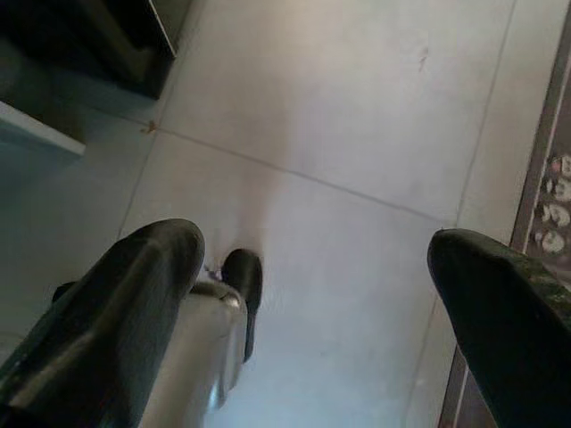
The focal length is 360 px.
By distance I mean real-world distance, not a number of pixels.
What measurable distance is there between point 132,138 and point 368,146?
42.4cm

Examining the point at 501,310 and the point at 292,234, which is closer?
the point at 501,310

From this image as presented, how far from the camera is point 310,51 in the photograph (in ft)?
2.21

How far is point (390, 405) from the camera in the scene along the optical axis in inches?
25.93

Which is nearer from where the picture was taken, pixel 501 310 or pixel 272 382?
pixel 501 310

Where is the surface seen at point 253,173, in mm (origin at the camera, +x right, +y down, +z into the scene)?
(-57, -65, 651)

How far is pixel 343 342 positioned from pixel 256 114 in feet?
1.45

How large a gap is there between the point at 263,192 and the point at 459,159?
37.5cm

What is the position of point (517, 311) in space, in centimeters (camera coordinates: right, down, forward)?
(4.3, 1.9, 6.7)

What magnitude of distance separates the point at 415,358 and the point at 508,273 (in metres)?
0.68

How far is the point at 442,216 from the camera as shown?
67.6cm

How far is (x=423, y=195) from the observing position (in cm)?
67.5

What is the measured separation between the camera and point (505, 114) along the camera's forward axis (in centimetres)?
69.5

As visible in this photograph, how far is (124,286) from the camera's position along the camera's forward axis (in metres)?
0.06

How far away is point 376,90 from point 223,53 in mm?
290

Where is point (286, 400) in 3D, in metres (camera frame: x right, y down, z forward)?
(0.002, 0.342, 0.647)

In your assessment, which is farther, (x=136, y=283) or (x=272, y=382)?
(x=272, y=382)

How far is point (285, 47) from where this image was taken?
0.67 metres

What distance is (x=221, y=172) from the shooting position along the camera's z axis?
647 millimetres

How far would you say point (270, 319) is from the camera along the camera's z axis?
649 mm

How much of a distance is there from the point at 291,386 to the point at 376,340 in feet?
0.57
